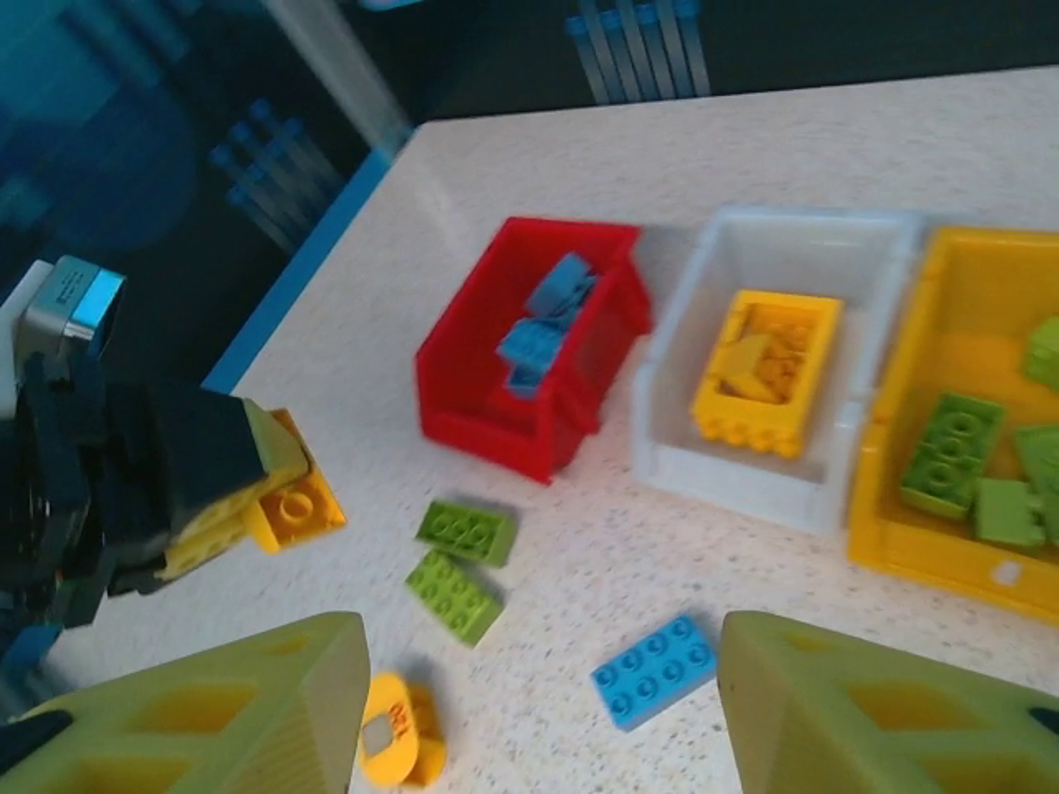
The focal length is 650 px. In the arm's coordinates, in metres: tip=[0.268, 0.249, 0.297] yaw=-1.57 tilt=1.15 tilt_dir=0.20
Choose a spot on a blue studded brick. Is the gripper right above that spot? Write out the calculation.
Blue studded brick: pixel (659, 670)
Going straight down, the gripper lands: below the picture
Gap right in the picture ≈ -0.046 m
Gap up in the picture ≈ 0.064 m
Picture right, in the arm's axes = (cos(yaw), sin(yaw)) = (cos(-1.57), sin(-1.57)) = (0.001, -1.000)
Picture up, in the arm's axes = (-sin(yaw), cos(yaw)) = (1.000, 0.001)
Move = gap right × picture right + gap up × picture up = -0.046 × (0.001, -1.000) + 0.064 × (1.000, 0.001) = (0.064, 0.046) m
Goal = tip + move = (0.268, 0.249) + (0.064, 0.046) = (0.332, 0.295) m
Length of the move = √(0.064² + 0.046²) = 0.079 m
Lined up (within 0.02 m)? 0.079 ≥ 0.02, so no
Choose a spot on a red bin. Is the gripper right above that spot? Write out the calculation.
Red bin: pixel (497, 389)
Going straight down, the gripper lands: below the picture
Gap right in the picture ≈ -0.153 m
Gap up in the picture ≈ 0.293 m
Picture right, in the arm's axes = (cos(yaw), sin(yaw)) = (cos(-1.57), sin(-1.57)) = (0.001, -1.000)
Picture up, in the arm's axes = (-sin(yaw), cos(yaw)) = (1.000, 0.001)
Move = gap right × picture right + gap up × picture up = -0.153 × (0.001, -1.000) + 0.293 × (1.000, 0.001) = (0.293, 0.153) m
Goal = tip + move = (0.268, 0.249) + (0.293, 0.153) = (0.561, 0.402) m
Length of the move = √(0.293² + 0.153²) = 0.331 m
Lined up (within 0.02 m)? 0.331 ≥ 0.02, so no
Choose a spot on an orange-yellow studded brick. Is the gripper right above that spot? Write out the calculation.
Orange-yellow studded brick: pixel (301, 507)
Going straight down, the gripper lands: below the picture
Gap right in the picture ≈ -0.149 m
Gap up in the picture ≈ 0.100 m
Picture right, in the arm's axes = (cos(yaw), sin(yaw)) = (cos(-1.57), sin(-1.57)) = (0.001, -1.000)
Picture up, in the arm's axes = (-sin(yaw), cos(yaw)) = (1.000, 0.001)
Move = gap right × picture right + gap up × picture up = -0.149 × (0.001, -1.000) + 0.100 × (1.000, 0.001) = (0.100, 0.149) m
Goal = tip + move = (0.268, 0.249) + (0.100, 0.149) = (0.368, 0.398) m
Length of the move = √(0.100² + 0.149²) = 0.179 m
Lined up (within 0.02 m)? 0.179 ≥ 0.02, so no
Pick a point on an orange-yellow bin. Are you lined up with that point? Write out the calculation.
Orange-yellow bin: pixel (902, 546)
Going straight down, the gripper lands: below the picture
Gap right in the picture ≈ 0.083 m
Gap up in the picture ≈ 0.101 m
Picture right, in the arm's axes = (cos(yaw), sin(yaw)) = (cos(-1.57), sin(-1.57)) = (0.001, -1.000)
Picture up, in the arm's axes = (-sin(yaw), cos(yaw)) = (1.000, 0.001)
Move = gap right × picture right + gap up × picture up = 0.083 × (0.001, -1.000) + 0.101 × (1.000, 0.001) = (0.101, -0.083) m
Goal = tip + move = (0.268, 0.249) + (0.101, -0.083) = (0.369, 0.166) m
Length of the move = √(0.101² + (-0.083)²) = 0.131 m
Lined up (within 0.02 m)? 0.131 ≥ 0.02, so no
